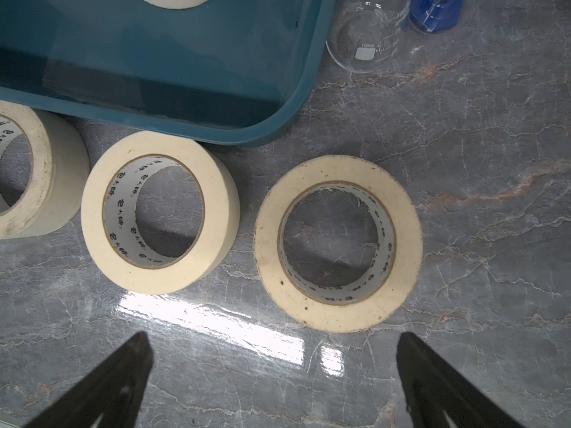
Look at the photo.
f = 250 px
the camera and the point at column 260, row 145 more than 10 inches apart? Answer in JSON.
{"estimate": false}
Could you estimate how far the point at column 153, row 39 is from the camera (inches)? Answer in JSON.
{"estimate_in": 8.6}
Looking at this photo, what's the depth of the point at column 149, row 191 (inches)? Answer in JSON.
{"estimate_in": 8.7}
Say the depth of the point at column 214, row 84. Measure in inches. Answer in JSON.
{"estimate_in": 8.5}
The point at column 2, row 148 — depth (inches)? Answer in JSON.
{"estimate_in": 8.7}
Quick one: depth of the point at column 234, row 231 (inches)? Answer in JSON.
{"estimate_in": 8.2}
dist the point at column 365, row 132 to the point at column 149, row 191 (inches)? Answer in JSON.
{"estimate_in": 7.7}
